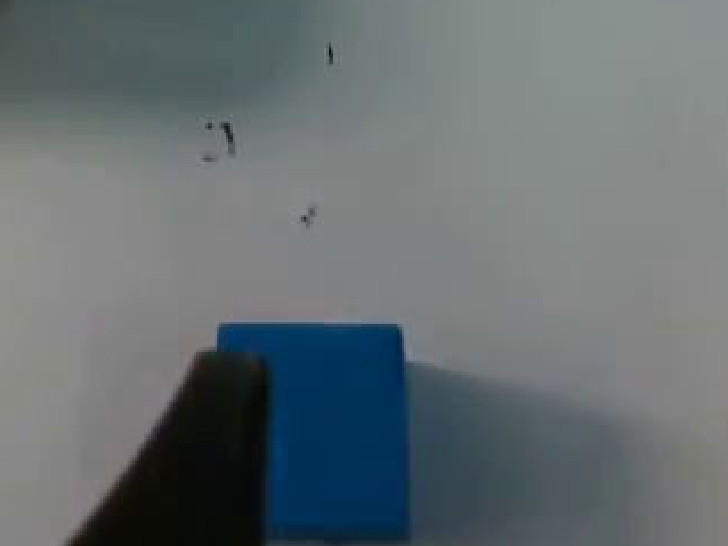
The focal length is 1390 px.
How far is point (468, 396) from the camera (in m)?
0.40
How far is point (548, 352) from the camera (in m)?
0.41
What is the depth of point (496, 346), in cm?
40.7
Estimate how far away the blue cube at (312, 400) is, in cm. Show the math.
Physical size ≈ 5.2 cm
Endpoints: (312, 325), (312, 538)
Size in pixels = 538 - 325 = 213 px
Distance = focal length × physical size / size in pixels = 1390 × 5.2 / 213 = 33.9 cm
